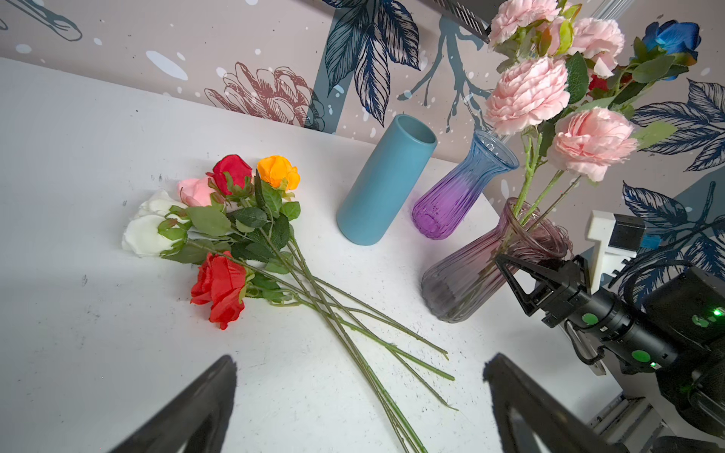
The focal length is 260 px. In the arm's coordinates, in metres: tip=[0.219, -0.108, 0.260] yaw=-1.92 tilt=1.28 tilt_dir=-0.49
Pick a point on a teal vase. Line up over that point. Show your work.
Teal vase: pixel (394, 167)
Going straight down, the gripper lands at: (254, 448)
Offset right in the picture ≈ 0.093 m
Offset up in the picture ≈ 0.283 m
Picture right, in the arm's axes = (cos(yaw), sin(yaw)) = (cos(-1.92), sin(-1.92)) = (-0.342, -0.940)
Picture up, in the arm's axes = (-sin(yaw), cos(yaw)) = (0.940, -0.342)
Move = offset right × picture right + offset up × picture up = 0.093 × (-0.342, -0.940) + 0.283 × (0.940, -0.342) = (0.234, -0.184) m
Goal = tip + move = (0.219, -0.108) + (0.234, -0.184) = (0.453, -0.292) m
Length of the move = √(0.234² + (-0.184)²) = 0.298 m
Lined up before the move (within 0.02 m)? 0.298 ≥ 0.02, so no
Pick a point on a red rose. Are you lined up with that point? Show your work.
Red rose: pixel (220, 280)
Going straight down, the gripper lands at: (254, 448)
Offset right in the picture ≈ -0.081 m
Offset up in the picture ≈ 0.128 m
Picture right, in the arm's axes = (cos(yaw), sin(yaw)) = (cos(-1.92), sin(-1.92)) = (-0.342, -0.940)
Picture up, in the arm's axes = (-sin(yaw), cos(yaw)) = (0.940, -0.342)
Move = offset right × picture right + offset up × picture up = -0.081 × (-0.342, -0.940) + 0.128 × (0.940, -0.342) = (0.148, 0.032) m
Goal = tip + move = (0.219, -0.108) + (0.148, 0.032) = (0.367, -0.076) m
Length of the move = √(0.148² + 0.032²) = 0.151 m
Lined up (within 0.02 m)? 0.151 ≥ 0.02, so no
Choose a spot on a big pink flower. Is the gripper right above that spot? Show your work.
Big pink flower: pixel (529, 96)
Going straight down, the gripper lands at: (254, 448)
Offset right in the picture ≈ 0.137 m
Offset up in the picture ≈ 0.206 m
Picture right, in the arm's axes = (cos(yaw), sin(yaw)) = (cos(-1.92), sin(-1.92)) = (-0.342, -0.940)
Picture up, in the arm's axes = (-sin(yaw), cos(yaw)) = (0.940, -0.342)
Move = offset right × picture right + offset up × picture up = 0.137 × (-0.342, -0.940) + 0.206 × (0.940, -0.342) = (0.147, -0.199) m
Goal = tip + move = (0.219, -0.108) + (0.147, -0.199) = (0.366, -0.307) m
Length of the move = √(0.147² + (-0.199)²) = 0.247 m
Lined up (within 0.02 m)? 0.247 ≥ 0.02, so no
